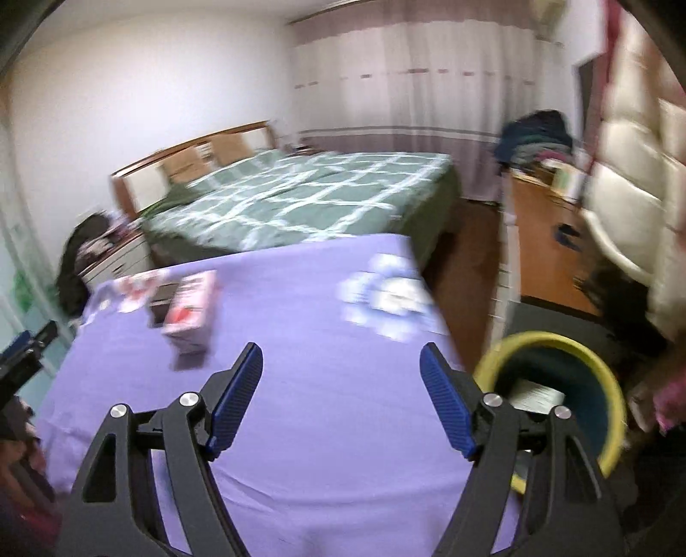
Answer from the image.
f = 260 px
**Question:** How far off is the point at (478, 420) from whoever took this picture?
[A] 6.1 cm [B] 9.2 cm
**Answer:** [A] 6.1 cm

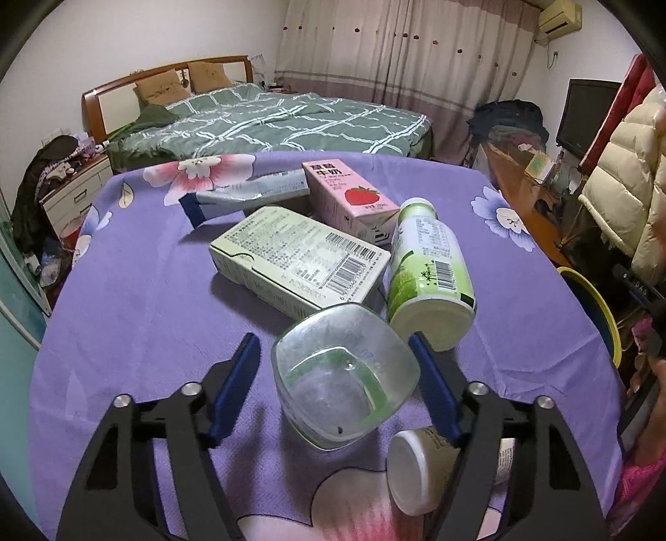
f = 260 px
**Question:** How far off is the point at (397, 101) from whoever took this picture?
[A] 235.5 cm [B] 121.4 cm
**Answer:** [A] 235.5 cm

